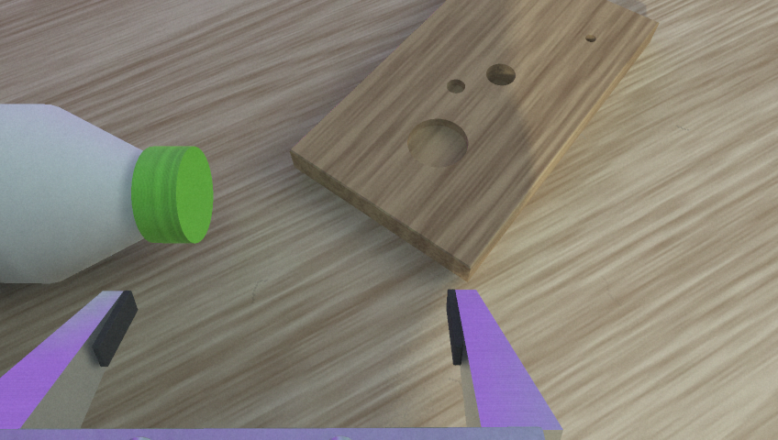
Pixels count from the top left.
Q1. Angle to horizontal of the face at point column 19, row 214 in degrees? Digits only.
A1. 50

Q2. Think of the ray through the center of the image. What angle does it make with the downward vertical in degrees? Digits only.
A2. 30

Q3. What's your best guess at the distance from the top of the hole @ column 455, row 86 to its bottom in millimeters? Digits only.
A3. 3

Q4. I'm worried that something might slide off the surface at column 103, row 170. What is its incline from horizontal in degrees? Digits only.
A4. 27

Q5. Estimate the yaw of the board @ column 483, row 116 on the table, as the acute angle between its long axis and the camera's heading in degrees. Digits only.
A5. 41

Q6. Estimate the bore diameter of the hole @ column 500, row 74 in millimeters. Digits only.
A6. 11

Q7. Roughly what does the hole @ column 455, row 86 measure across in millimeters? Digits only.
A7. 7

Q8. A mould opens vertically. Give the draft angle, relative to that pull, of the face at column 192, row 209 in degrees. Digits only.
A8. 0

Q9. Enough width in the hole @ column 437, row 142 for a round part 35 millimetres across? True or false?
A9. false

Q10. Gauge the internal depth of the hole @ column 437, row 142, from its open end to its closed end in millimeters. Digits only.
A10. 4

